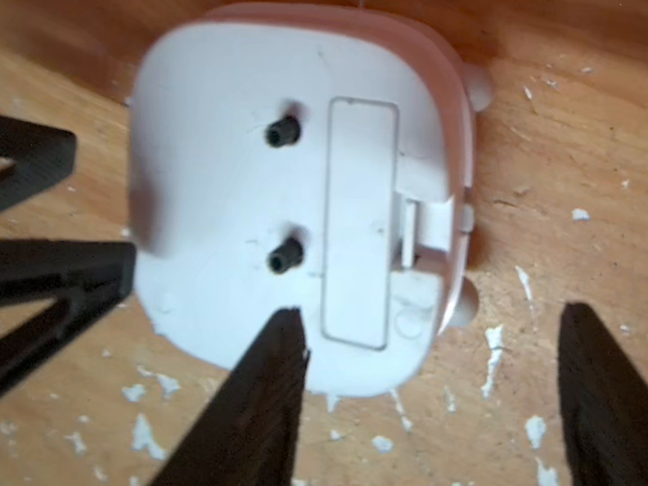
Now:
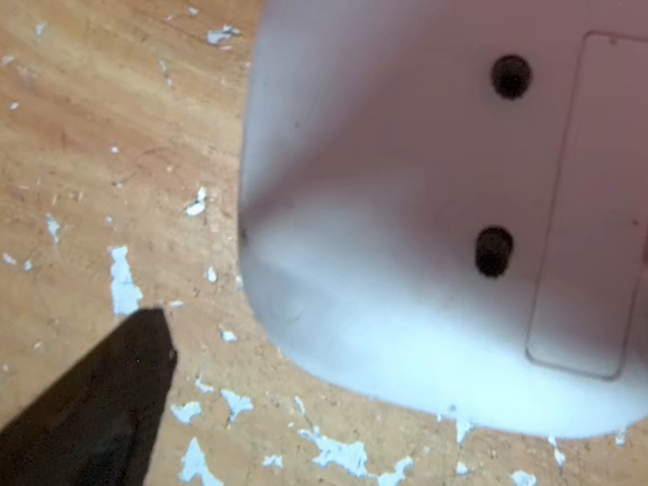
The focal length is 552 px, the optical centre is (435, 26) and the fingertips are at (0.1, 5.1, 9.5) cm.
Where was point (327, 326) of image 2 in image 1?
[191, 316]
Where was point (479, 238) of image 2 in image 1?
[281, 248]
